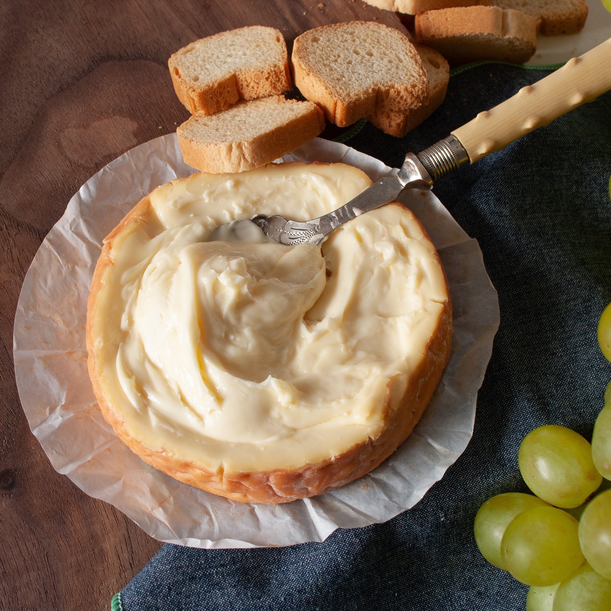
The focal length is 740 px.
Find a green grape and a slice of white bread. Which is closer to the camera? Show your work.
Green grape: at (558, 465), depth ≈ 21.1 cm
Slice of white bread: at (248, 134), depth ≈ 24.3 cm
Comparison: 21.1 < 24.3
Closer: green grape
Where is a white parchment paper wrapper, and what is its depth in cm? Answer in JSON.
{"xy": [179, 500], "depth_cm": 22.9}
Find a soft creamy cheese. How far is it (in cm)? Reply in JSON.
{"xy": [263, 320], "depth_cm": 21.7}
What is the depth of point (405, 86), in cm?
25.2
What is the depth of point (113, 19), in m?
0.272
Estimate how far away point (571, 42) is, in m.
0.284
